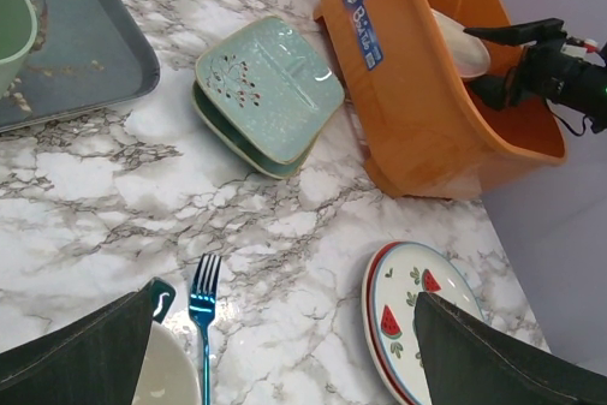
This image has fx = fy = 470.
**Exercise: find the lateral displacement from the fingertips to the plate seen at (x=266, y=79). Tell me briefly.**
Probably 34 mm to the left.

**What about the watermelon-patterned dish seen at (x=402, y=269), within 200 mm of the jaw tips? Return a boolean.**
False

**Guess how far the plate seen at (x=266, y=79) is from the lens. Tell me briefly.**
Close to 523 mm.

